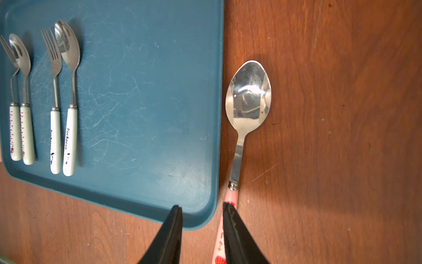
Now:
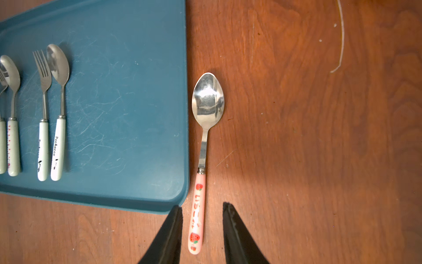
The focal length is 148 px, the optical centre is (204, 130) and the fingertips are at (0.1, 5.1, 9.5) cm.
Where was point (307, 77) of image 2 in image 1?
[403, 71]
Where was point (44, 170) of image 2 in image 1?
[57, 163]
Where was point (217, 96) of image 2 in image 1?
[262, 94]
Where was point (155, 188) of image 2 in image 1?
[175, 197]
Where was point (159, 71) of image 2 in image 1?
[184, 57]
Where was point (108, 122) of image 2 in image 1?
[123, 116]
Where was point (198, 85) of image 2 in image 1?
[236, 78]
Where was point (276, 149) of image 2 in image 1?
[339, 169]
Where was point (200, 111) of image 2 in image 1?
[237, 113]
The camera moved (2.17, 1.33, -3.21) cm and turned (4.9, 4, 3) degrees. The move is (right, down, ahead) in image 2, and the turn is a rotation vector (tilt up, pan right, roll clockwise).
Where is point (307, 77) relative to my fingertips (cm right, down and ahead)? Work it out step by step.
Same point in image 1: (403, 71)
Lens distortion: small
Corrected for the turn = (403, 71) rotated by (-4.9, -4, -3) degrees = (369, 81)
Disparity in x = 369 - 307 = 62 px
Pixels from centre = 369 - 204 = 165 px
Depth = (focal length * move right - pixels from centre * move ahead) / disparity = (148 * 2.17 - 165 * (-3.21)) / 62 = (321.16 - (-529.65)) / 62 = 850.81 / 62 = 13.7 cm
Right of the camera ~ 9.6 cm
Down from the camera ~ -4.6 cm
From the fingertips = (right, down, depth) - fingertips = (9.6, -4.6, 13.7) - (0.1, 5.1, 9.5) = (9.5, -9.7, 4.2) cm
Between the fingers? no
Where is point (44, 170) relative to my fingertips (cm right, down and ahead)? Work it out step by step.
Same point in image 1: (57, 163)
Lens distortion: small
Corrected for the turn = (57, 163) rotated by (-4.9, -4, -3) degrees = (33, 189)
Disparity in y = 189 - 170 = 19 px
Pixels from centre = 189 - 130 = 59 px
Depth = (focal length * move down - pixels from centre * move ahead) / disparity = (148 * 1.33 - 59 * (-3.21)) / 19 = (196.84 - (-189.39)) / 19 = 386.23 / 19 = 20.3 cm
Right of the camera ~ -22.0 cm
Down from the camera ~ 5.2 cm
From the fingertips = (right, down, depth) - fingertips = (-22.0, 5.2, 20.3) - (0.1, 5.1, 9.5) = (-22.1, 0.1, 10.8) cm
Between the fingers? no
